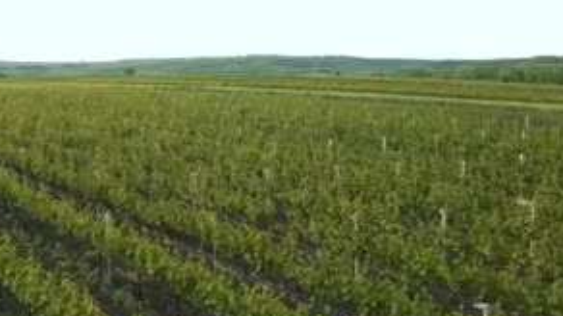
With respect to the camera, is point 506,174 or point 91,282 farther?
point 506,174

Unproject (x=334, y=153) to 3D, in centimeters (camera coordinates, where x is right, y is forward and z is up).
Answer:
(217, 3243, 20)

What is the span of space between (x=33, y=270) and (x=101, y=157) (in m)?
16.9

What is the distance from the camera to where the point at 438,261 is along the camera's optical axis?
53.5 feet

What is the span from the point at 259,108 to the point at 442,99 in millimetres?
16266

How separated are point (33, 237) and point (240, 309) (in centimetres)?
972

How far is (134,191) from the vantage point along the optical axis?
25603 millimetres

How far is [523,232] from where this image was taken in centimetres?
1936

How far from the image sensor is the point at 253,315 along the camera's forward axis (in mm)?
12963

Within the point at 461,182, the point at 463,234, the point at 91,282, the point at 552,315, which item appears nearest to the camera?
the point at 552,315

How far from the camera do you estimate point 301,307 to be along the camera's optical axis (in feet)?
41.4

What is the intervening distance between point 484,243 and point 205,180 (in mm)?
10450

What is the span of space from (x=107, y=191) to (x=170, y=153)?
7.86m

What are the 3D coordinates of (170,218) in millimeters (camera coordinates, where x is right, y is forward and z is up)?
(-3038, 20897, -1661)

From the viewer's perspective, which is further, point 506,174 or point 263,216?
point 506,174

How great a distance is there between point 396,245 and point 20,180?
16599mm

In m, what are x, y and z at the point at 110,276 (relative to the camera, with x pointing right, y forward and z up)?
(-3.92, 17.44, -2.72)

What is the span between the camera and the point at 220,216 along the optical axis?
22.8 meters

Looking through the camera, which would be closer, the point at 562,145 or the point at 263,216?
the point at 263,216

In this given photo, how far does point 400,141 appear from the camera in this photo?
36058mm

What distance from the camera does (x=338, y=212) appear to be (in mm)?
22030

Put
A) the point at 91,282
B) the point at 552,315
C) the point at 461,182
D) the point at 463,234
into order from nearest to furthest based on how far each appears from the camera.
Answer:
1. the point at 552,315
2. the point at 91,282
3. the point at 463,234
4. the point at 461,182

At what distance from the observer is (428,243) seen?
19179mm
